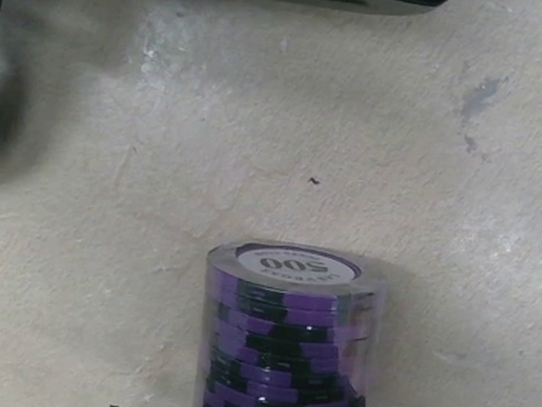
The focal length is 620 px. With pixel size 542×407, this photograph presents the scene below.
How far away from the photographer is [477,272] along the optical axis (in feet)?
0.503

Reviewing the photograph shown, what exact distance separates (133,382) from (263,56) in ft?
0.302

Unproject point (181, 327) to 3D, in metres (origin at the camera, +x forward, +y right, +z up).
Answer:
(0.162, -0.024, -0.033)

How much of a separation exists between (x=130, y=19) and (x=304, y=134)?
5.0cm

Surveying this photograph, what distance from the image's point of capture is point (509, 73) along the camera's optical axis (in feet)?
0.480

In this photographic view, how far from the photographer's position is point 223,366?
0.125m

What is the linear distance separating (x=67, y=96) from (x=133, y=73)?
18mm

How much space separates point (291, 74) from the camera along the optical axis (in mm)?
151

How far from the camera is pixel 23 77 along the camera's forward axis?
0.156 metres

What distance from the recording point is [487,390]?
0.158 meters

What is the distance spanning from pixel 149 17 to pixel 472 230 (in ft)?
0.306

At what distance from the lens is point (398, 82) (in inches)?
5.86

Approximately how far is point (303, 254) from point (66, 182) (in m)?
0.064

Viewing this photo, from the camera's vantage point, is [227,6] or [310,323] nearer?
[310,323]

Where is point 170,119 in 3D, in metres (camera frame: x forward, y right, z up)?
(0.154, -0.025, 0.020)

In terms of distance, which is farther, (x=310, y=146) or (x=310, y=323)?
(x=310, y=146)

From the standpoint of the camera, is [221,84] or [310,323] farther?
[221,84]

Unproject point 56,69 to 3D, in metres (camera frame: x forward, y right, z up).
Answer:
(0.155, -0.053, 0.033)

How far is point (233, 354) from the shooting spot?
12.3cm

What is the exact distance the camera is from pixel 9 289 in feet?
0.540
